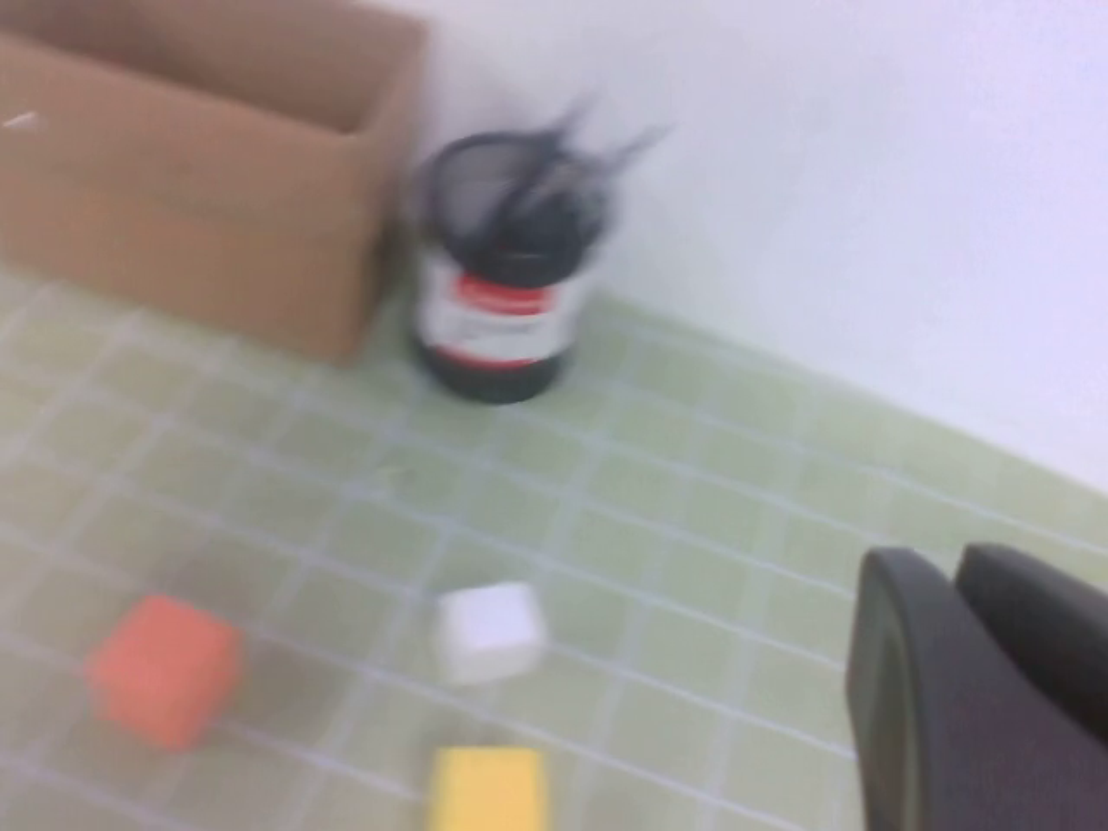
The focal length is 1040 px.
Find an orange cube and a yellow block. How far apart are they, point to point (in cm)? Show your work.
Orange cube: pixel (163, 674), depth ≈ 37.4 cm
Yellow block: pixel (490, 788), depth ≈ 36.0 cm
Gap in the image plane ≈ 12.3 cm
Depth gap = 37.4 - 36.0 = 1.4 cm
Straight-line distance = √(gap in the image plane² + depth gap²) = √(12.3² + 1.4²) = 12.4 cm
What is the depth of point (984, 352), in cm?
53.7
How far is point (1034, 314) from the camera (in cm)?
51.0
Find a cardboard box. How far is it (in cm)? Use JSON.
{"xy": [205, 151], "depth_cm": 46.1}
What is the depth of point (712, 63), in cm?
48.9
